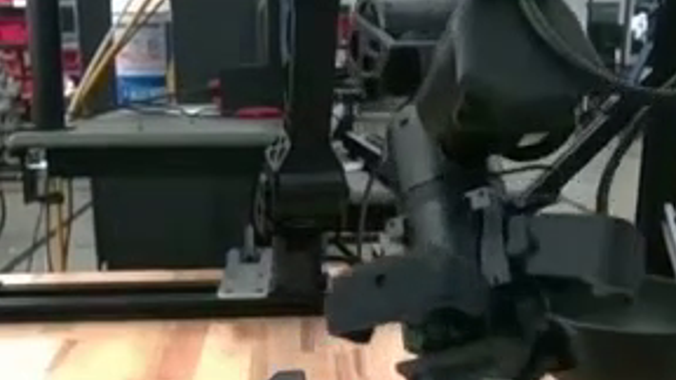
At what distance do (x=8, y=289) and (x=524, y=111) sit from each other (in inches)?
25.00

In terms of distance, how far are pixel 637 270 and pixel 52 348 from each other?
1.675ft

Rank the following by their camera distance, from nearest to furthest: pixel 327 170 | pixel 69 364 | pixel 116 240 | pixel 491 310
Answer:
pixel 491 310 < pixel 69 364 < pixel 327 170 < pixel 116 240

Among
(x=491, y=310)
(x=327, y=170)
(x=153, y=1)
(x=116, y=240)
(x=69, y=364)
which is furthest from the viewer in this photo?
(x=116, y=240)

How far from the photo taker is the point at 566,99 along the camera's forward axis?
0.328m

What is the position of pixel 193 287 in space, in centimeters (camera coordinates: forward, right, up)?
(79.4, -15.3, -10.4)

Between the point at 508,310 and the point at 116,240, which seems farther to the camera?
the point at 116,240

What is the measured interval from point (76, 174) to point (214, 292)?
0.432 m

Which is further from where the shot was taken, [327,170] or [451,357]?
[327,170]

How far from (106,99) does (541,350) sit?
1161 mm

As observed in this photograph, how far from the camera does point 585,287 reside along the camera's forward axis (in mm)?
342

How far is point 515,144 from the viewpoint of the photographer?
0.356m

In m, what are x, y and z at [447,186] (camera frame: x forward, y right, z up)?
(0.373, 0.053, 0.001)

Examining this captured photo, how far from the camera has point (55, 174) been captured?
1114 millimetres

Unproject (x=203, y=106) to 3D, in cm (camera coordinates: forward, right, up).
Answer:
(138.5, -24.4, 14.7)

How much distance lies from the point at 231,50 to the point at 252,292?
79.3 cm

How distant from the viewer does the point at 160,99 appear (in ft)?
4.653

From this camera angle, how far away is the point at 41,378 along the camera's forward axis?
596 millimetres

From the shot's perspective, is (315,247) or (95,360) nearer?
(95,360)

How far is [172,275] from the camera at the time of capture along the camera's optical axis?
2.722 feet

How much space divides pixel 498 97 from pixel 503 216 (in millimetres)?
64

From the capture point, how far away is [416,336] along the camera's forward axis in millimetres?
339

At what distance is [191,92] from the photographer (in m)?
1.424
